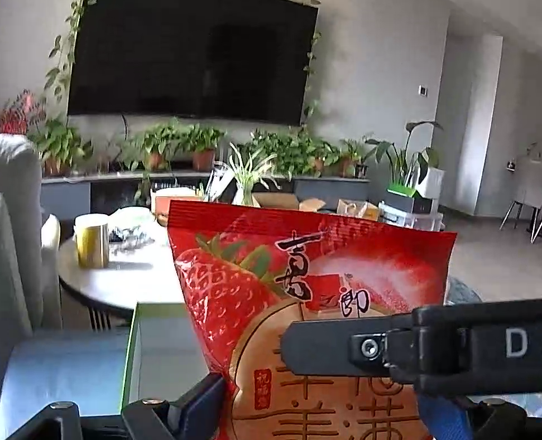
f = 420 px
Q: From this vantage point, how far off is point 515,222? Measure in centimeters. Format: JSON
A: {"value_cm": 438}
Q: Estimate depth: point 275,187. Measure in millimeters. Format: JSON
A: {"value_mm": 2803}
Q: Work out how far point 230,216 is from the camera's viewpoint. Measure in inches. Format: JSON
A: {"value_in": 6}
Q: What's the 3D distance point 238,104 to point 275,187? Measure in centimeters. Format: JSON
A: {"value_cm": 62}
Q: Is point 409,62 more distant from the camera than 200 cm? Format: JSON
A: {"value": true}
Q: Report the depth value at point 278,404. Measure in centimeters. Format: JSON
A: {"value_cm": 13}
